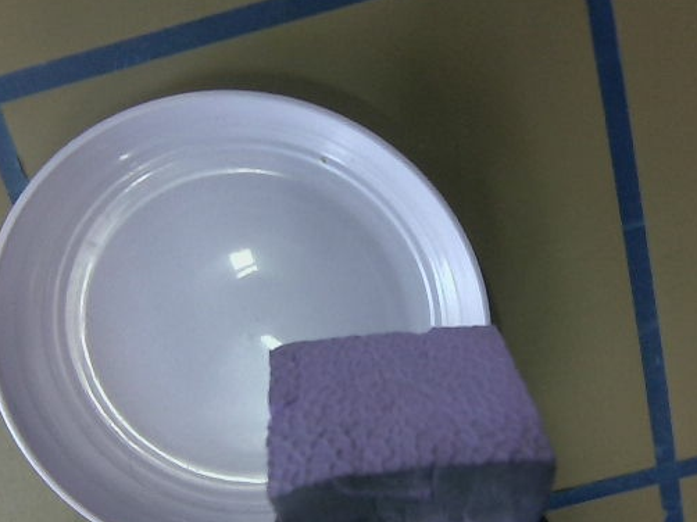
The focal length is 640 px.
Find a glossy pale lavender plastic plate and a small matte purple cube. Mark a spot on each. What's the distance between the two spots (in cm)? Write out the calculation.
Glossy pale lavender plastic plate: pixel (115, 375), depth ≈ 27.6 cm
Small matte purple cube: pixel (403, 458), depth ≈ 12.0 cm
Difference in the image plane ≈ 11.2 cm
Depth difference = 27.6 - 12.0 = 15.6 cm
Straight-line distance = √(difference in the image plane² + depth difference²) = √(11.2² + 15.6²) = 19.2 cm
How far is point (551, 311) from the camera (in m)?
0.280
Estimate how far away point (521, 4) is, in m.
0.246
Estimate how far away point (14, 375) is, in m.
0.256
